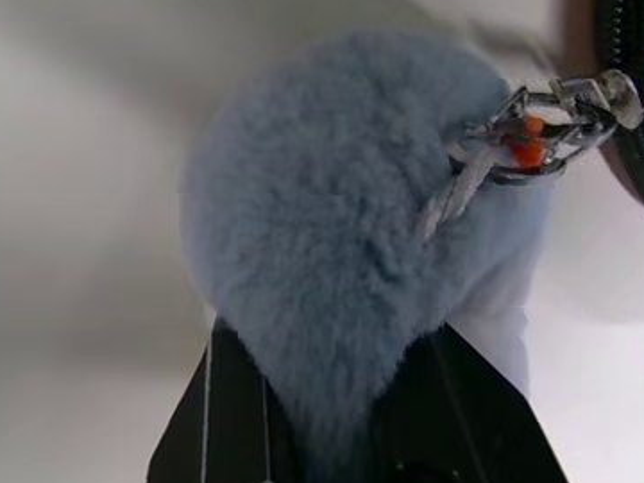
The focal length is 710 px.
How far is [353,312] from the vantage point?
70mm

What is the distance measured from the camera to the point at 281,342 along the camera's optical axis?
7.0 cm

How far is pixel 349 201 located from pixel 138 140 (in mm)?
34

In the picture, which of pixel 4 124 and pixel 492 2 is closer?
pixel 4 124

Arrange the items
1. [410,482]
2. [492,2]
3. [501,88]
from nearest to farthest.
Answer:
[410,482], [501,88], [492,2]

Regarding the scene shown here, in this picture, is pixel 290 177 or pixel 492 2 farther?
pixel 492 2

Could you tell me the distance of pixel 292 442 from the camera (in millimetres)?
68

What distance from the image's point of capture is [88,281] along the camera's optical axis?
0.101 meters

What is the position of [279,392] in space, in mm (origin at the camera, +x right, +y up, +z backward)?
(-4, -15, -69)

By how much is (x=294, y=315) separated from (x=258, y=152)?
0.018 metres

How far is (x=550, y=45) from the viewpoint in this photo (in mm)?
130

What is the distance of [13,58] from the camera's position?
0.081m

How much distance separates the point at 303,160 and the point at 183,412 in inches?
1.12

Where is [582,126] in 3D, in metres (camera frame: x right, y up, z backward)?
(0.032, 0.014, -0.093)

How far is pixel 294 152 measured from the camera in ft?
0.245

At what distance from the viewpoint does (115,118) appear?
0.089 metres

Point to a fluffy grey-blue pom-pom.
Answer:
[337,215]
